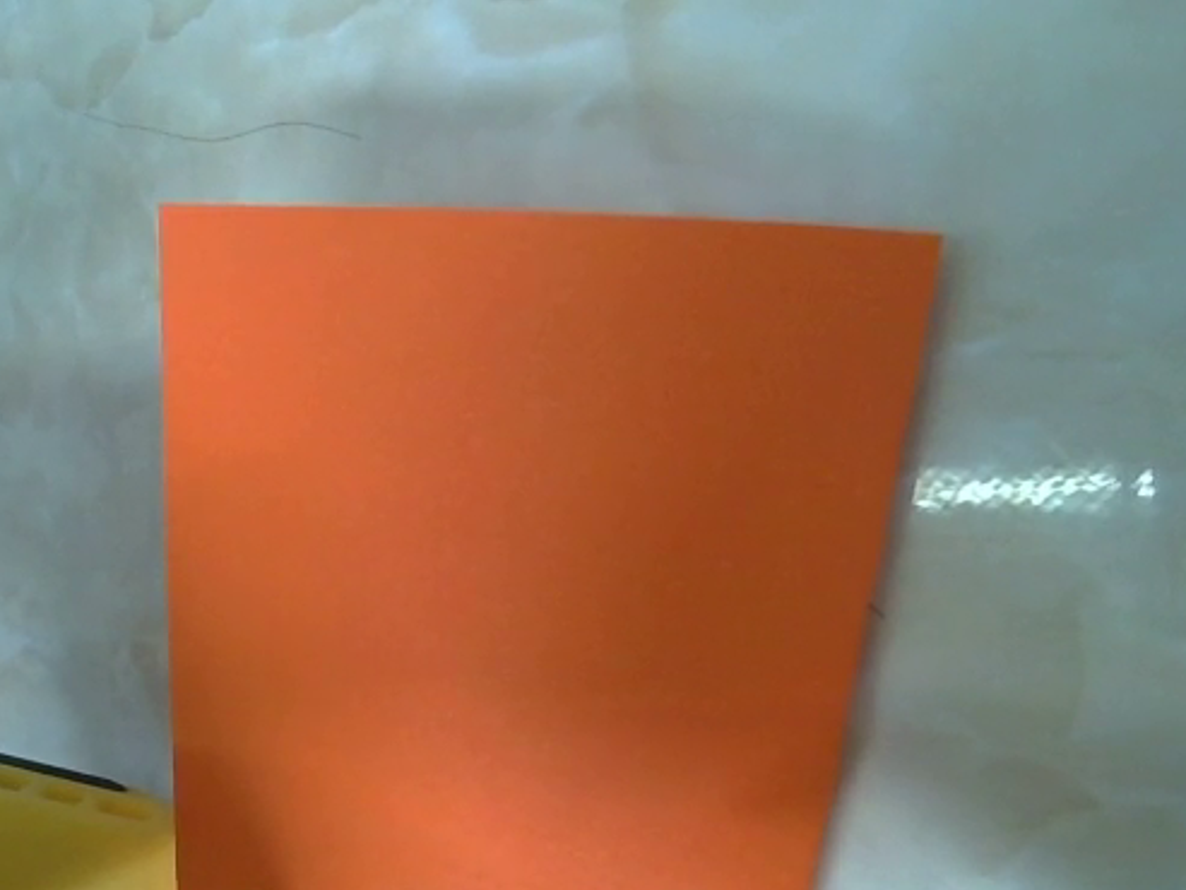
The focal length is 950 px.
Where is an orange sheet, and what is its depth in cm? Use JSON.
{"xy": [530, 487], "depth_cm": 11.0}
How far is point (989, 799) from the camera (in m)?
0.101
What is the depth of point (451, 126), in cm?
13.2
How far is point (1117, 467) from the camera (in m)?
0.090
